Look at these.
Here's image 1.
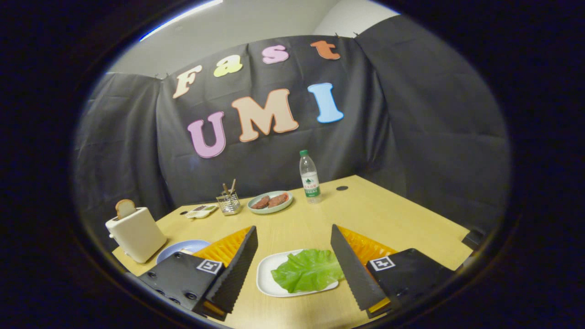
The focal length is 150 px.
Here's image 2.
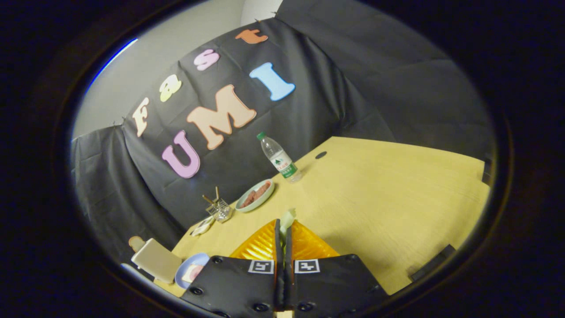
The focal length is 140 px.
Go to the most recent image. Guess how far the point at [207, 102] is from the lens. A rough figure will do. 743 mm
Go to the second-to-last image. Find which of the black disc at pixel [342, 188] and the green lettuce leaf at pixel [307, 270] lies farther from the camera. the black disc
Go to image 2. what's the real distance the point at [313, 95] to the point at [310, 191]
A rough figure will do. 631 mm
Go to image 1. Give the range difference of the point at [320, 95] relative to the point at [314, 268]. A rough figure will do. 632 mm
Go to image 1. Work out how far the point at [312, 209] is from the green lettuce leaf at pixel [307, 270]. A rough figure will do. 325 mm
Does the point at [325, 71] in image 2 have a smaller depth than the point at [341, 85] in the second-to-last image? yep
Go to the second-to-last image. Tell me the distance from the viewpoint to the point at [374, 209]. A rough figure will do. 415 mm
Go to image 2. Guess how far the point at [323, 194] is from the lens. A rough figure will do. 349 mm
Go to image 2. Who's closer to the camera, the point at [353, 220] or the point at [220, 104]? the point at [353, 220]
